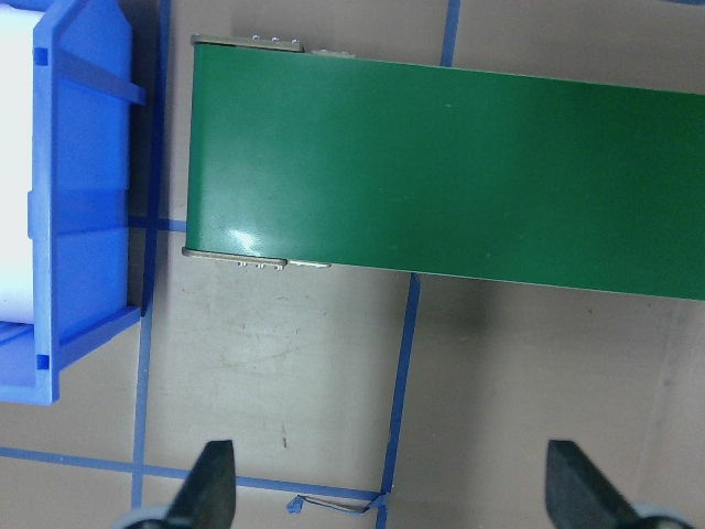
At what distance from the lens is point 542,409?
0.478m

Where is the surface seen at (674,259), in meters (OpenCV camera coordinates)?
(0.242, -0.005, 0.386)

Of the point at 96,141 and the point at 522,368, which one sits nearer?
the point at 96,141

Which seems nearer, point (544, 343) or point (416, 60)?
point (416, 60)

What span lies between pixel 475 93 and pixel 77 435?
0.469 m

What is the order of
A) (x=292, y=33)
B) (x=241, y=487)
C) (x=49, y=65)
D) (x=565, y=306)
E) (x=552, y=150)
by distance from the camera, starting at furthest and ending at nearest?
(x=241, y=487), (x=565, y=306), (x=292, y=33), (x=552, y=150), (x=49, y=65)

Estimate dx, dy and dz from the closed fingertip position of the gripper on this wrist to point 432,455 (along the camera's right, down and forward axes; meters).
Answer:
(0.061, 0.122, 0.326)

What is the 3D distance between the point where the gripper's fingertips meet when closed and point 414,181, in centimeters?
25.3

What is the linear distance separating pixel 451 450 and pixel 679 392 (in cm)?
21.9

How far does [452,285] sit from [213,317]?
0.219 metres

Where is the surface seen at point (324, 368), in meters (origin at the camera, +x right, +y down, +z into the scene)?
(-0.029, 0.095, 0.474)

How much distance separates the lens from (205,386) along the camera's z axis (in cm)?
47.8

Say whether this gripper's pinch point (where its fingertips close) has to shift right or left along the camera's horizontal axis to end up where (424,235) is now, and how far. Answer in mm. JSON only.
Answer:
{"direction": "right", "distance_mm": 40}

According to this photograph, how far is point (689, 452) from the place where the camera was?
483 mm

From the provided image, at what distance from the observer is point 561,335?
46.7cm

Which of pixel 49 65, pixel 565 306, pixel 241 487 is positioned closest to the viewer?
pixel 49 65

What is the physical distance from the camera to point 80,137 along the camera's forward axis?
0.354 metres

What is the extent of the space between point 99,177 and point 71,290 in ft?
0.295

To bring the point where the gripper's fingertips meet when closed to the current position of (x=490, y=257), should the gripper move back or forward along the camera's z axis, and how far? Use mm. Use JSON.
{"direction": "forward", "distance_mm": 227}

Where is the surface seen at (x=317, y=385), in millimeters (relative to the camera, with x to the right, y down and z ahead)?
(-35, 111, 476)

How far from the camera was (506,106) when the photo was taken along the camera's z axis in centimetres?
37.2

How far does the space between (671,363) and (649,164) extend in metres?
0.202

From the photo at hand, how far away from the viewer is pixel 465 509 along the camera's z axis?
49.4cm

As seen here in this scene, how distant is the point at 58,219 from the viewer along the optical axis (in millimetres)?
336

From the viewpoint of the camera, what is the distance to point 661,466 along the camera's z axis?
486 mm

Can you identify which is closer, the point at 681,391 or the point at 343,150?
the point at 343,150

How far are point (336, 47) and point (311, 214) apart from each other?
0.153 metres
